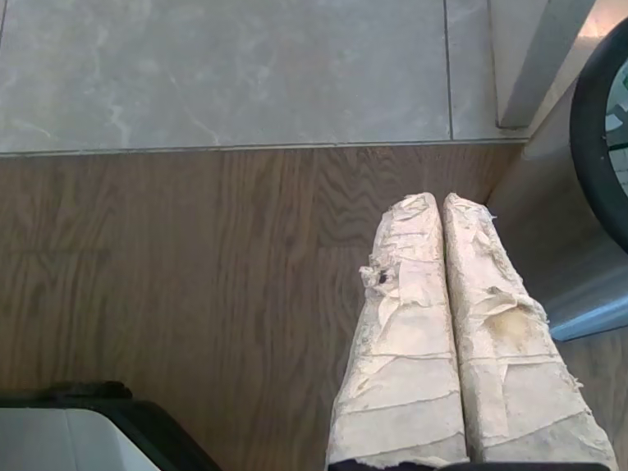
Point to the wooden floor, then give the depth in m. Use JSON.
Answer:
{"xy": [112, 272], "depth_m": 0.702}

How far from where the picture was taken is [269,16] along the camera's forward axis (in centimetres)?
75.2

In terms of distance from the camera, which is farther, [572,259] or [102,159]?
[102,159]

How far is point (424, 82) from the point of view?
27.31 inches

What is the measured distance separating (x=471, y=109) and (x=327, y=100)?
0.625 ft

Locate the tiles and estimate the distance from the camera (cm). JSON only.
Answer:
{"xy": [217, 44], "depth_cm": 75.3}

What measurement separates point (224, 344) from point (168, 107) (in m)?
0.325

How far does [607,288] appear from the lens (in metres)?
0.356

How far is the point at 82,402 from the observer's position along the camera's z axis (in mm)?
409

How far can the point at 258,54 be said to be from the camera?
2.429 feet

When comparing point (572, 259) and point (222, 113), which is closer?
point (572, 259)

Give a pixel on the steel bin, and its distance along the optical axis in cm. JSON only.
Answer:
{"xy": [563, 272], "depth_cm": 40.0}

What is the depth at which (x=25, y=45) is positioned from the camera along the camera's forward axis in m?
0.799

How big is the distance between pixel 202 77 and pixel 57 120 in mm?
201

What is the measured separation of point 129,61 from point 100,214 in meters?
0.218

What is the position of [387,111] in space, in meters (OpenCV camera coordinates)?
(0.098, -0.164, 0.692)

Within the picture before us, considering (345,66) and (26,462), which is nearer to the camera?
(26,462)

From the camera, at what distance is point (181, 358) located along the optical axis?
663 millimetres

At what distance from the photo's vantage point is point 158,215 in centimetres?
71.0

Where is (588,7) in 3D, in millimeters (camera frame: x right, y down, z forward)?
(231, -194, 418)
